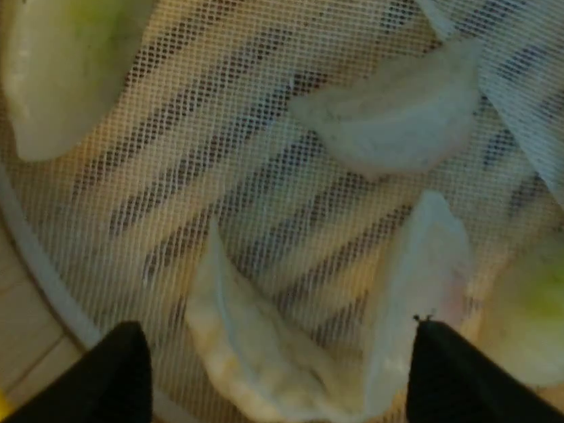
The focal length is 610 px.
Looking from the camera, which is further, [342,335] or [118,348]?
[342,335]

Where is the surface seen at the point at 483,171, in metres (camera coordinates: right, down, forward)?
(0.048, -0.009, 0.146)

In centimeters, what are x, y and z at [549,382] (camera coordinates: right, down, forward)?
(5.7, 3.7, 13.3)

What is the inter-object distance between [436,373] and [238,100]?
0.254 feet

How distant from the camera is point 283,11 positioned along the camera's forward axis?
0.468 feet

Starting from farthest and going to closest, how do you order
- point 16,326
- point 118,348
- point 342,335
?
point 342,335 → point 16,326 → point 118,348

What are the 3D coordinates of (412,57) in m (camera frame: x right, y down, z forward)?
(0.029, -0.035, 0.139)

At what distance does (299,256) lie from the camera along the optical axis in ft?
0.492

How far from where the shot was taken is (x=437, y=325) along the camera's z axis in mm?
112

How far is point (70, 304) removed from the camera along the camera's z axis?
0.492ft

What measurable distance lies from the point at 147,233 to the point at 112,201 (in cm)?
1.1

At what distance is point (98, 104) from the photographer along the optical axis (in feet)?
0.447

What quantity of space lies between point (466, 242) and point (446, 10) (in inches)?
2.07

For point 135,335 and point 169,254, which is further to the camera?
point 169,254

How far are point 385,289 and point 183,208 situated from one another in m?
0.052

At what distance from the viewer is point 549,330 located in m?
0.133

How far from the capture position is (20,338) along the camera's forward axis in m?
0.130

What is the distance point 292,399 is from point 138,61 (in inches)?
3.33

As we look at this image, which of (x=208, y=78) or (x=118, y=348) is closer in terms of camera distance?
(x=118, y=348)

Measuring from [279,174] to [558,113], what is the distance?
2.54 inches

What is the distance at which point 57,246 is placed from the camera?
0.484 feet

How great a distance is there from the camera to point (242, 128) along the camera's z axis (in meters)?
0.146

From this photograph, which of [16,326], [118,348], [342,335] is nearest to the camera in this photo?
[118,348]
